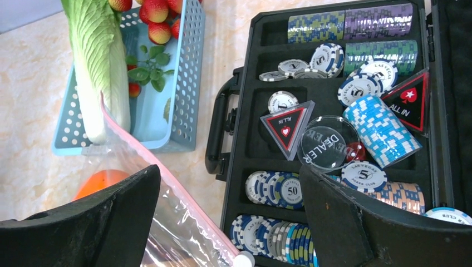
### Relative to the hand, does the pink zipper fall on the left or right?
left

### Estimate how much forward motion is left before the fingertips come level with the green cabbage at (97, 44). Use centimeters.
26.2 centimetres

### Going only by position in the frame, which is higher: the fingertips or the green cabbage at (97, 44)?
the green cabbage at (97, 44)

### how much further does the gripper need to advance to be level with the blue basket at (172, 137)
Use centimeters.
11.2 centimetres

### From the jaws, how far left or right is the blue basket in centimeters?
7.5 centimetres to the left

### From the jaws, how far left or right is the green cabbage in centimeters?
20.8 centimetres to the left

